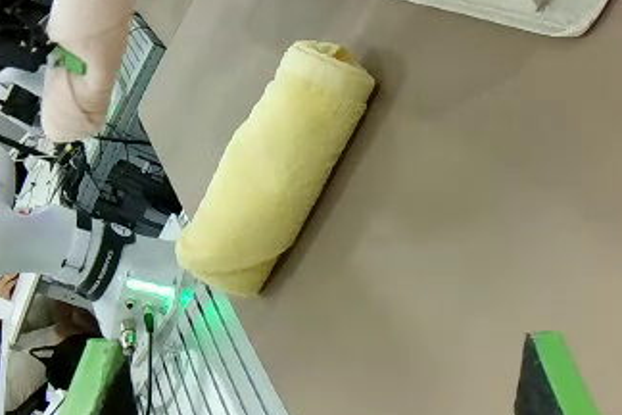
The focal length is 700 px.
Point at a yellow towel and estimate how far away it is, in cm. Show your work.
Pixel: (277, 164)
Edge pixels: (229, 140), (321, 192)
Size in pixels = sqrt((321 - 229)^2 + (192 - 140)^2) = 106 px
Actual size ≈ 8.7 cm
Depth = focal length * actual size / size in pixels = 700 * 8.7 / 106 = 57.5 cm
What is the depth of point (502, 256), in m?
0.390
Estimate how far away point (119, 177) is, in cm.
223.3
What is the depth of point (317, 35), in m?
0.706
